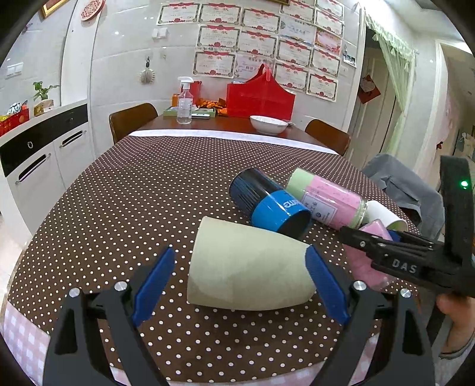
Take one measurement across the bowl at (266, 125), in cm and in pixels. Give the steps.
Physical size ≈ 14.8 cm
Opposite edges: (250, 121), (285, 129)
Size in pixels = √((285 − 250)² + (129 − 121)²) = 36 px
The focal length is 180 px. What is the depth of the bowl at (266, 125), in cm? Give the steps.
Depth = focal length × physical size ÷ size in pixels = 180 × 14.8 ÷ 36 = 74.0 cm
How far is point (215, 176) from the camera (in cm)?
36.4
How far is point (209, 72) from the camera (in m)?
0.986
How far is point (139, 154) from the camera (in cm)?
40.8
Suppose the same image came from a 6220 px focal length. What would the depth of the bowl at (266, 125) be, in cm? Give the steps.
Depth = focal length × physical size ÷ size in pixels = 6220 × 14.8 ÷ 36 = 2557.1 cm
